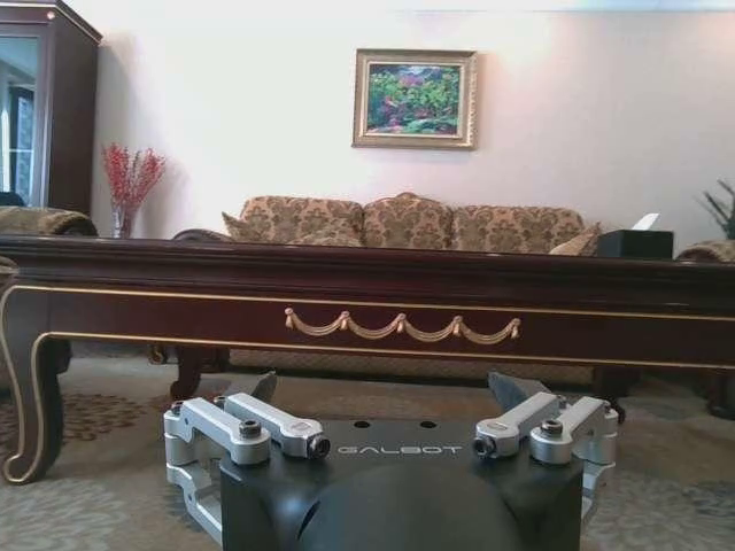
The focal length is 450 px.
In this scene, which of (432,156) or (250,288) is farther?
(432,156)

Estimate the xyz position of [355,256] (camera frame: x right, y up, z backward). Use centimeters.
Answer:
(-1.3, 4.1, -84.6)

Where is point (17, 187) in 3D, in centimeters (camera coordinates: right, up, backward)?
(-217.1, 57.4, -280.8)

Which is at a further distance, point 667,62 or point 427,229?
point 667,62

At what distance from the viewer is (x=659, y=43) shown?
289.6cm

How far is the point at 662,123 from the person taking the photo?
287.7 centimetres

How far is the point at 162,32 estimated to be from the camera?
309.9 centimetres

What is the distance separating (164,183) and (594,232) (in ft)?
8.784

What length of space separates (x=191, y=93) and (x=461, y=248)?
6.953 ft

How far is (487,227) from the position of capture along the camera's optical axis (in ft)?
8.606

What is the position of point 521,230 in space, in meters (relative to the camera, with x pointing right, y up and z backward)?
(0.925, 0.281, -2.602)

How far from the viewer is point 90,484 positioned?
3.040 ft

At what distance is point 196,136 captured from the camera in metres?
3.073

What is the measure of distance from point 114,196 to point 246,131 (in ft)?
3.143

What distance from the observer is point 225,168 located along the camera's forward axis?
120.41 inches

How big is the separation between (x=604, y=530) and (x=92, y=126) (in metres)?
3.556

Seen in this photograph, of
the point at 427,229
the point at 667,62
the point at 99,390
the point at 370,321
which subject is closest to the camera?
the point at 370,321

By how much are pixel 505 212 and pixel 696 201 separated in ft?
4.291

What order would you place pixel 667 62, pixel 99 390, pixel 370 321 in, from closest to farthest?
1. pixel 370 321
2. pixel 99 390
3. pixel 667 62

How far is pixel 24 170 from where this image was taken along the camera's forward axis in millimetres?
2799

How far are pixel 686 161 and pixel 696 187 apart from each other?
0.182 meters

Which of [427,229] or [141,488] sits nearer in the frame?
[141,488]

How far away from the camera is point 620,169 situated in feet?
9.468
